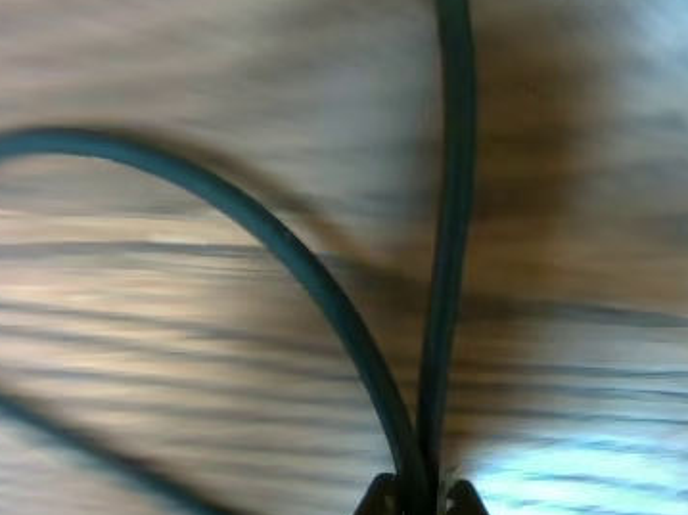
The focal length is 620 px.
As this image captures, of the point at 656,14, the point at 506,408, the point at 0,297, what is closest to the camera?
the point at 656,14

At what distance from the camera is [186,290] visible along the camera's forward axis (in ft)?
0.374

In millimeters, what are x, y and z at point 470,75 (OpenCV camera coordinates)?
(18, -26, 88)

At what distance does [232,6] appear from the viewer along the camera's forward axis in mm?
98

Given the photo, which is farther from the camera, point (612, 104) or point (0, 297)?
point (0, 297)

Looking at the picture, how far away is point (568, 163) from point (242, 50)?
0.052 meters

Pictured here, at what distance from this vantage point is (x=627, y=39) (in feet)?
0.271

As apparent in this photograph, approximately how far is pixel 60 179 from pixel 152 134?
2.0 cm

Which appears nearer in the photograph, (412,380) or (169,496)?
(412,380)

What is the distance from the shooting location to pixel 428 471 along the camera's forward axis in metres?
0.104

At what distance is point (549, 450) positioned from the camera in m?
0.102

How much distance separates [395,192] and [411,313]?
0.020m

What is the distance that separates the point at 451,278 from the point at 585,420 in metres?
0.034

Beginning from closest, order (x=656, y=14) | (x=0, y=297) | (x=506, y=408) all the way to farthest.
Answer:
(x=656, y=14) → (x=506, y=408) → (x=0, y=297)

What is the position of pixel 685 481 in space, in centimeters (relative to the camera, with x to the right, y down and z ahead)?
(5.7, 3.8, 9.6)

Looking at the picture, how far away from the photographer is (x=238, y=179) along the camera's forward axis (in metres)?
0.105

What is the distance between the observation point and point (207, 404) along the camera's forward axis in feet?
0.392

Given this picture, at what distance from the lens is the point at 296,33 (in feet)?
0.316

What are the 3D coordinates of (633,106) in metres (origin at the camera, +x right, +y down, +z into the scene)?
(0.041, -0.022, 0.084)

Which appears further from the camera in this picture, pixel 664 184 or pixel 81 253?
pixel 81 253

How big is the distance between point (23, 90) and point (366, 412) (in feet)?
0.259

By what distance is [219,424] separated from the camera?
0.394 ft

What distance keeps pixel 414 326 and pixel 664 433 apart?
4.5 centimetres
